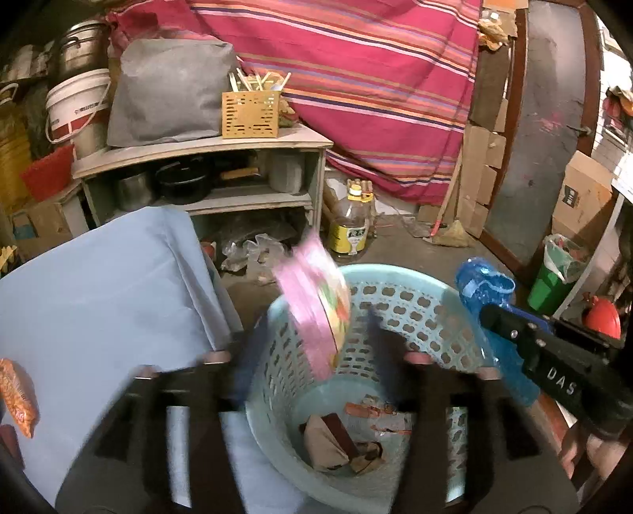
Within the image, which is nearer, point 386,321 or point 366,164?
point 386,321

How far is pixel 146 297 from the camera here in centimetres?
21.8

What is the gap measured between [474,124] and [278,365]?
1.666 m

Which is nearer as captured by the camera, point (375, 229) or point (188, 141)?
point (188, 141)

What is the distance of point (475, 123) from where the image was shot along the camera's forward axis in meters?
1.144

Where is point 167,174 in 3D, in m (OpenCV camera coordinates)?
(-0.469, -0.243, 0.638)

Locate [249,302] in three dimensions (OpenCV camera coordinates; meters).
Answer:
(-0.237, 0.181, 0.829)

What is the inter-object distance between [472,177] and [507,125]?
0.433 meters

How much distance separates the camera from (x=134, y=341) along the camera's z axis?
17.5 centimetres

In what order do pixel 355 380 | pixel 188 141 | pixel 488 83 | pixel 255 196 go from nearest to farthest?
pixel 355 380 → pixel 188 141 → pixel 255 196 → pixel 488 83

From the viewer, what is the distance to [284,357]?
0.238 meters

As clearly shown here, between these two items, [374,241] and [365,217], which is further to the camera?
[374,241]

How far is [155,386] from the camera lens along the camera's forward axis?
0.059m

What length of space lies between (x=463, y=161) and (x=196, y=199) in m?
1.440

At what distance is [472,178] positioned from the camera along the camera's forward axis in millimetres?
1272

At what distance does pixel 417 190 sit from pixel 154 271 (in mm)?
1360

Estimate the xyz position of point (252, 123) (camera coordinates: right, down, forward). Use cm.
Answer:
(-16.9, -33.5, 56.2)

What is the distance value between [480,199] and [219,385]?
5.581ft

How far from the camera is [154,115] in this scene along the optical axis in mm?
516

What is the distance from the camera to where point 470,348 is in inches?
8.82

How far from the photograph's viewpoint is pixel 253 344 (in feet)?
0.304

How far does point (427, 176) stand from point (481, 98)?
680mm

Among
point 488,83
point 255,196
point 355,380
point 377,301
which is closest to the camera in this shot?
point 377,301
